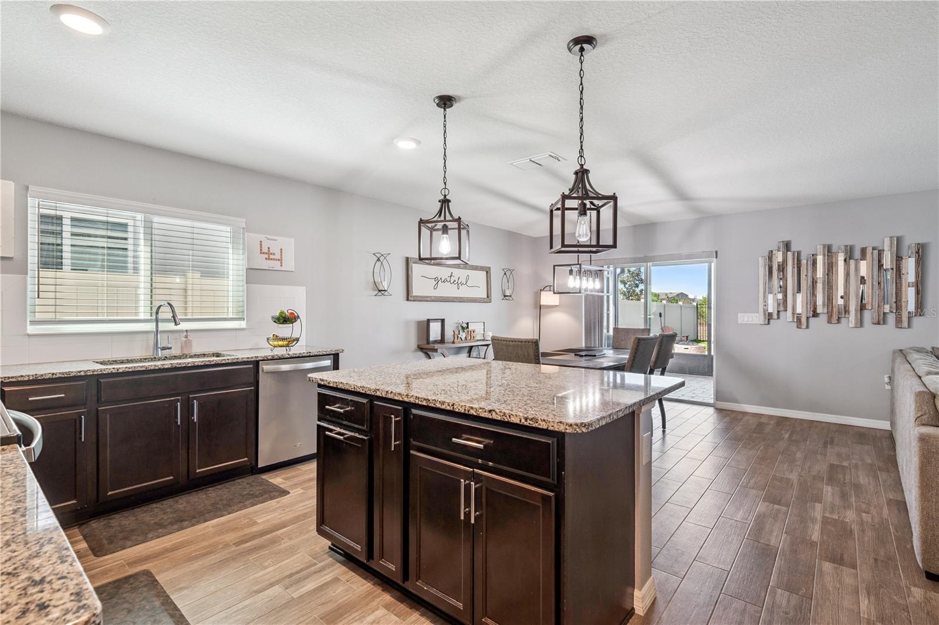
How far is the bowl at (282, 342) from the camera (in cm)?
361.5
